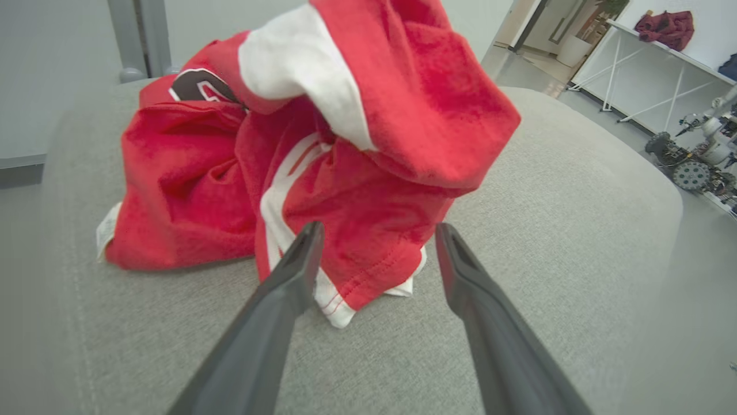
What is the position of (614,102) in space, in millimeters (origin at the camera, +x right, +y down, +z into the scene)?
(2504, -1063, 2773)

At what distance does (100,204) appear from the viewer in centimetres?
19.4

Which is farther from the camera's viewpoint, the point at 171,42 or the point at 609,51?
the point at 609,51

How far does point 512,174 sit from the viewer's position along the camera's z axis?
35.0 cm

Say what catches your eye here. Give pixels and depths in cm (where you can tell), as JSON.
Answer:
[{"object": "clothing", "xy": [322, 155]}, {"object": "seat", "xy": [518, 259], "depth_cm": 24.8}]

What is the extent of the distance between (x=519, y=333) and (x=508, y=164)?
34.3 cm

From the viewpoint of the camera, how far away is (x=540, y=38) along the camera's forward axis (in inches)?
140.29

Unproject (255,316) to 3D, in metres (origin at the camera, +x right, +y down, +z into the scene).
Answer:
(-0.027, 0.026, 0.067)

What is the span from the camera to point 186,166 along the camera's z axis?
0.534 ft

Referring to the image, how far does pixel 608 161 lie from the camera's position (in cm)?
52.4

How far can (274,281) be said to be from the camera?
7.9cm

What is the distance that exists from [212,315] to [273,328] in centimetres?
11.2

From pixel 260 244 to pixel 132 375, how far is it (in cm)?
9.0

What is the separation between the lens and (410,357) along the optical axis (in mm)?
165

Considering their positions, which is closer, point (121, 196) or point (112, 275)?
point (112, 275)

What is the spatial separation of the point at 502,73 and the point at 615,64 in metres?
1.141

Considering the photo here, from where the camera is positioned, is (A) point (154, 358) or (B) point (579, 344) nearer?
(A) point (154, 358)

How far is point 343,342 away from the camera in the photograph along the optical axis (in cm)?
16.0
